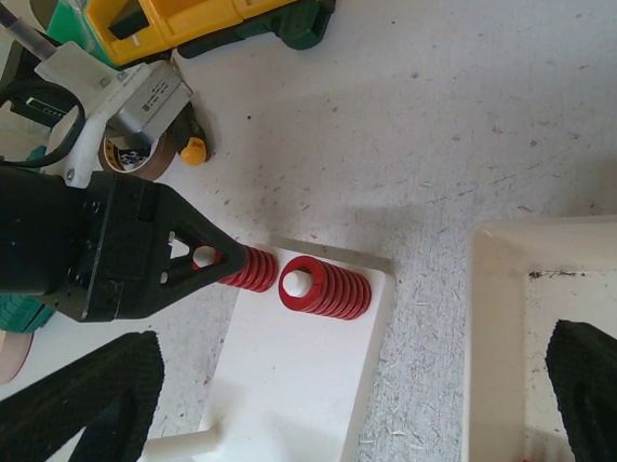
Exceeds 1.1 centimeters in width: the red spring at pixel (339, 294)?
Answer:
Yes
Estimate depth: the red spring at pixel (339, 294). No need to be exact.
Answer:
About 23 centimeters
